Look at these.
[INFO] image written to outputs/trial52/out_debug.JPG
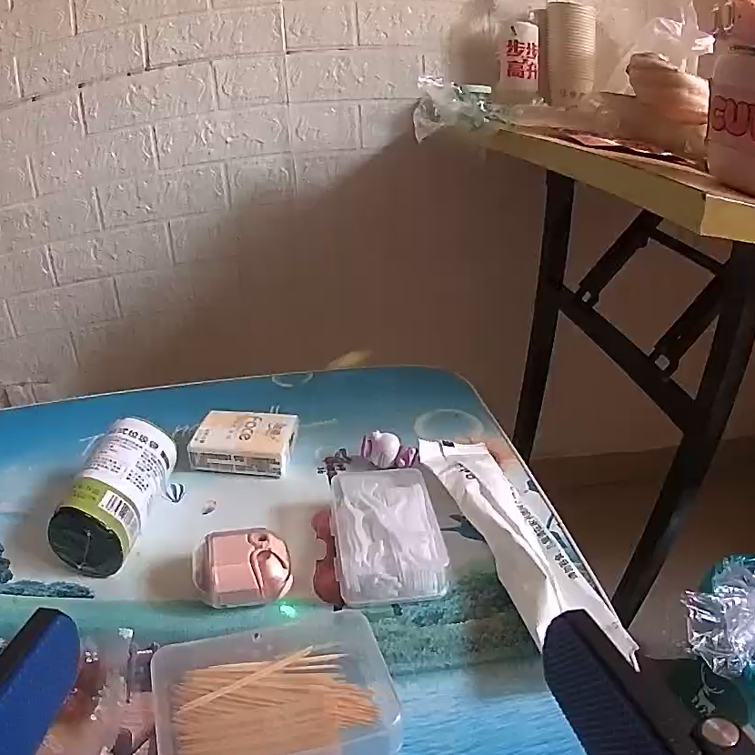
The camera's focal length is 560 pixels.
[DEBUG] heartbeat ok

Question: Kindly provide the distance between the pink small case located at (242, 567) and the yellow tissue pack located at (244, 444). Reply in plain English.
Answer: The distance of the pink small case located at (242, 567) from the yellow tissue pack located at (244, 444) is about 111 mm.

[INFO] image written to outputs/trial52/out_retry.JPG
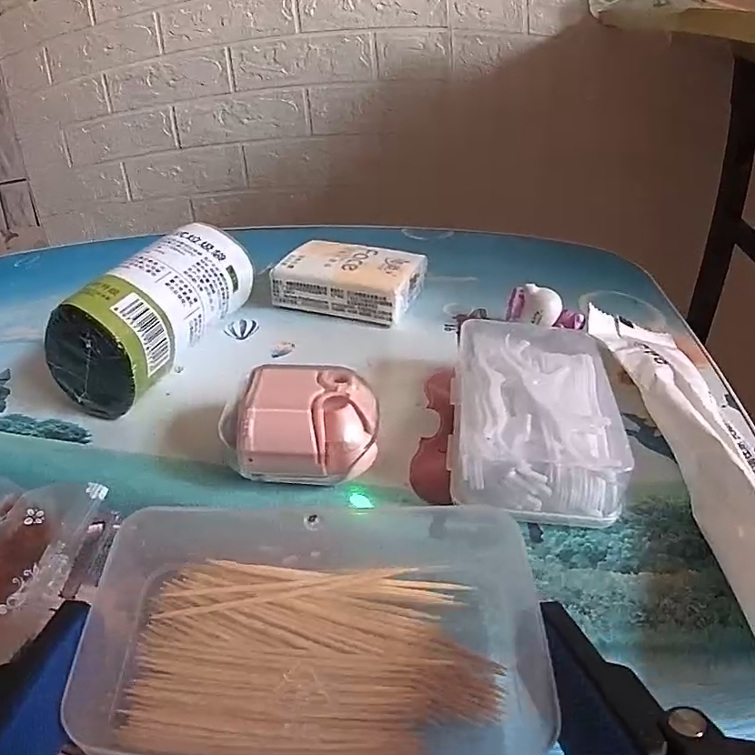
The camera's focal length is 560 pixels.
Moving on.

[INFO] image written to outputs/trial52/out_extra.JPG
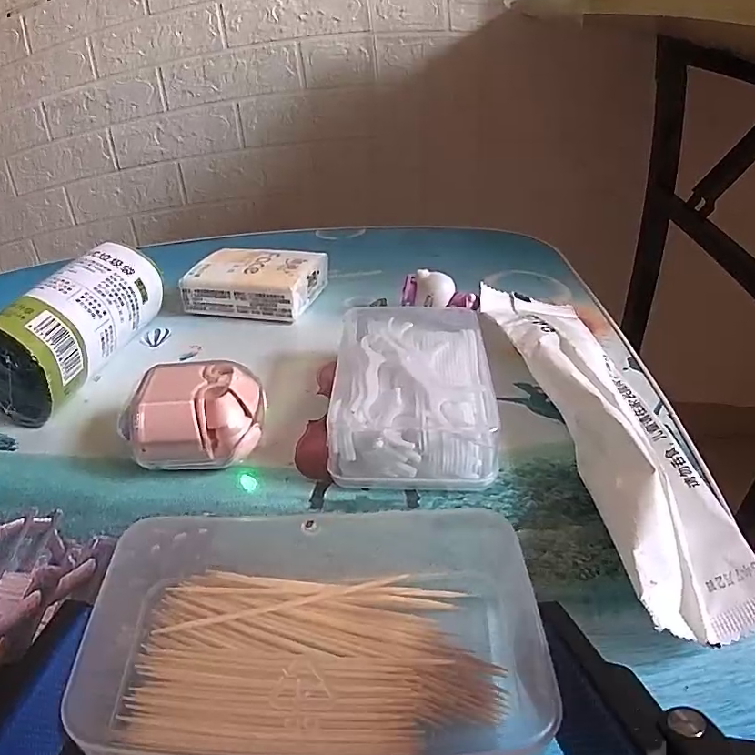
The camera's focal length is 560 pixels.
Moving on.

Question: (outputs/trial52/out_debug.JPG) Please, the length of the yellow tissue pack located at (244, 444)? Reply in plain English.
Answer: In real life, the yellow tissue pack located at (244, 444) is about 67 mm long.

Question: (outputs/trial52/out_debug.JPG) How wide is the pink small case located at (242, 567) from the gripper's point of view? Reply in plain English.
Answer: The width of the pink small case located at (242, 567) is 47 mm.

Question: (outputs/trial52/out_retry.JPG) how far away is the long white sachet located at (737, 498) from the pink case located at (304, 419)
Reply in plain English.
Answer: The actual distance between the pink case located at (304, 419) and the long white sachet located at (737, 498) is close to 132 mm.

